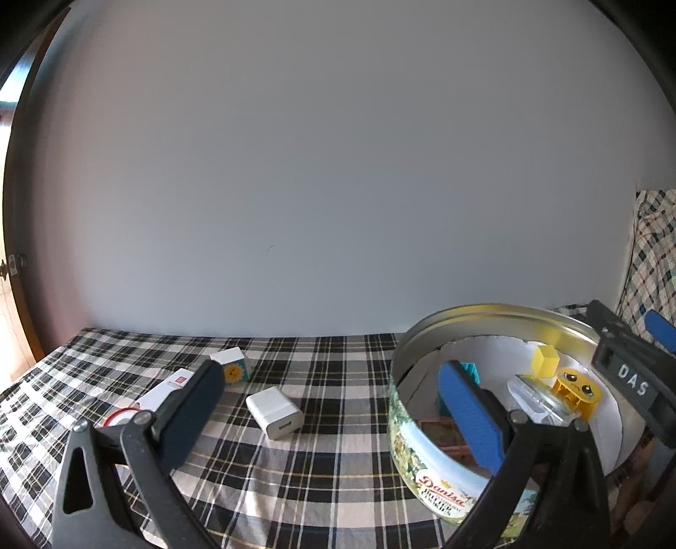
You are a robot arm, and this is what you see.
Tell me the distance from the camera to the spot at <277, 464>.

168 millimetres

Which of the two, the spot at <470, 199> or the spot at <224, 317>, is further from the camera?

the spot at <224, 317>

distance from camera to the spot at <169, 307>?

377 millimetres

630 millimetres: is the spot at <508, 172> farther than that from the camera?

no

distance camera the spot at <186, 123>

285 millimetres

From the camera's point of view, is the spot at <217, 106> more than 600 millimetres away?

no

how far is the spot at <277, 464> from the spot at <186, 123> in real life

442 millimetres

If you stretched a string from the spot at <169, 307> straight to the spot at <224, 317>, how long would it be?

111 millimetres

